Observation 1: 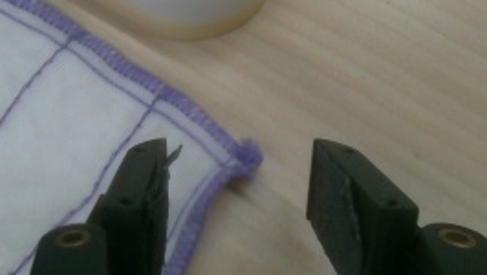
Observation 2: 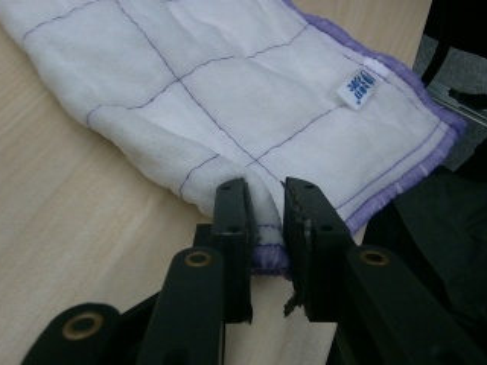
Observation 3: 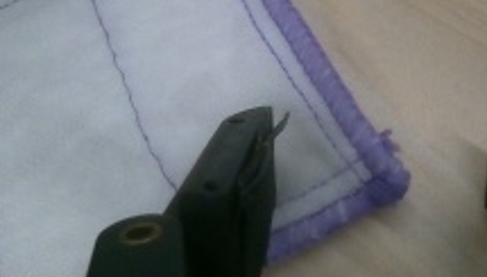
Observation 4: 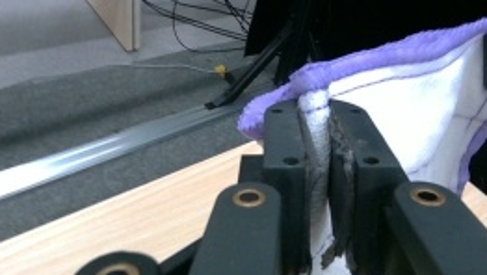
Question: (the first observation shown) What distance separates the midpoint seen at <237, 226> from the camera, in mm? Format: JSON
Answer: {"answer_mm": 132}

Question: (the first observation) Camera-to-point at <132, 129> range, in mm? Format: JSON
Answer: {"answer_mm": 143}

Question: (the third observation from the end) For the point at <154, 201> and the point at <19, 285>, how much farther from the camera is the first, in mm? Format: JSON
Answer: {"answer_mm": 21}

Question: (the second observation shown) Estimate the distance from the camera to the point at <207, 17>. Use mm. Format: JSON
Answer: {"answer_mm": 163}

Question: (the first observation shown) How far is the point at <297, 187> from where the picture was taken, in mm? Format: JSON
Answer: {"answer_mm": 137}

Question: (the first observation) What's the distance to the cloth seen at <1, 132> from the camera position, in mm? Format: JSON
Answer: {"answer_mm": 140}

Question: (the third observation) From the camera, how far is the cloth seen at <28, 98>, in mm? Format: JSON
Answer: {"answer_mm": 143}

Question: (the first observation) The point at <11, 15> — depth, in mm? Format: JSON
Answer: {"answer_mm": 159}

